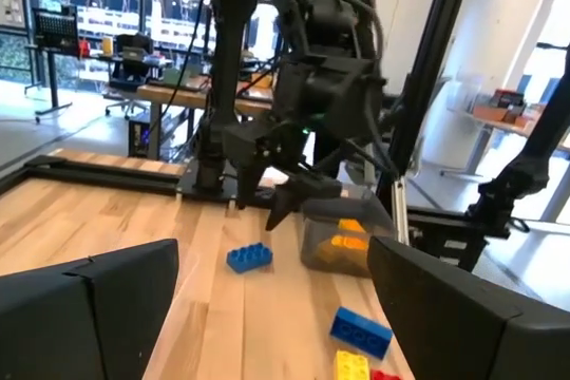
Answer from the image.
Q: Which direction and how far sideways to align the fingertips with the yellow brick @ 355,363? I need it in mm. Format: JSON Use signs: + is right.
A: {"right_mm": 106}
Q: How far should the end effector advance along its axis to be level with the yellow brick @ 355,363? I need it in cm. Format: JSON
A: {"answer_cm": 17.5}
